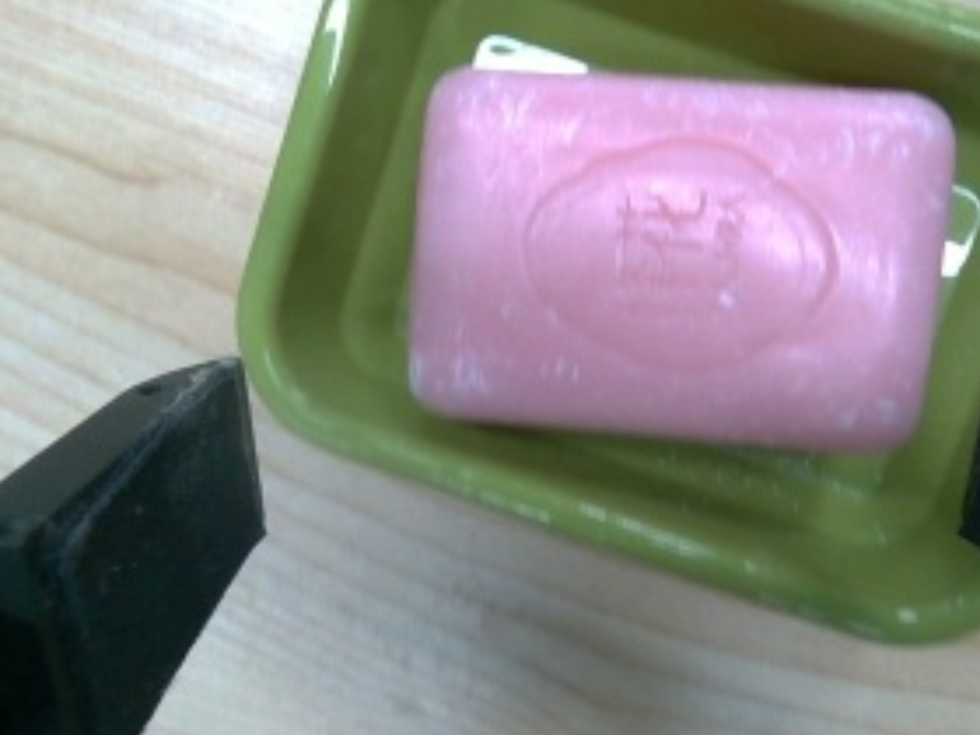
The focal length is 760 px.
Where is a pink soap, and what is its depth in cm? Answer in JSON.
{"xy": [677, 285], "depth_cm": 10.0}
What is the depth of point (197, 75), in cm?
14.7
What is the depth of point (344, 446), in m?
0.11
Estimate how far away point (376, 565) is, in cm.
15.7
